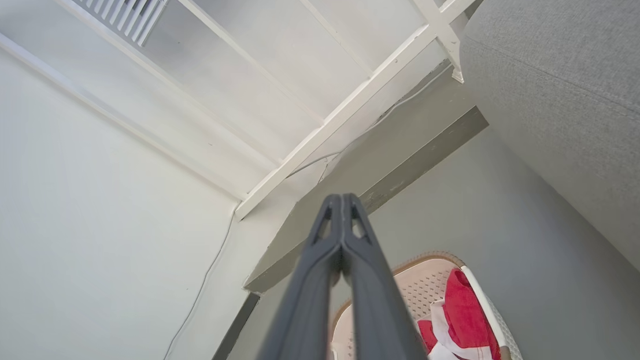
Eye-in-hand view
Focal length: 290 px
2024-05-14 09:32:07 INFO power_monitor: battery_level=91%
<question>State how much farther from the camera point column 110, row 38 is than the basket @ column 418, row 278. Round it. Tell me briefly.</question>
<answer>Roughly 24cm farther from the camera.</answer>
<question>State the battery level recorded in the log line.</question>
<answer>91%</answer>
<question>How far back from the lens is point column 613, row 321? Round it. Tell me briefly.</question>
<answer>About 32cm from the camera.</answer>
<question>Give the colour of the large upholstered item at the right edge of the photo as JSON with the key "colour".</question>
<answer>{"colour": "grey"}</answer>
<question>Could you estimate how far point column 184, row 95 is from the camera? Round it. Tell me briefly.</question>
<answer>Roughly 77cm from the viewpoint.</answer>
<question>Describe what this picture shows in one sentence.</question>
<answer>A tilted view of a room shows a dark gripper pointing toward a light perforated basket holding red and white fabric, with a grey upholstered piece on the right and white walls and a white frame behind.</answer>
<question>Please give distance of the basket @ column 418, row 278 from point column 237, row 307. Round it. Tell me briefly.</question>
<answer>About 78cm apart.</answer>
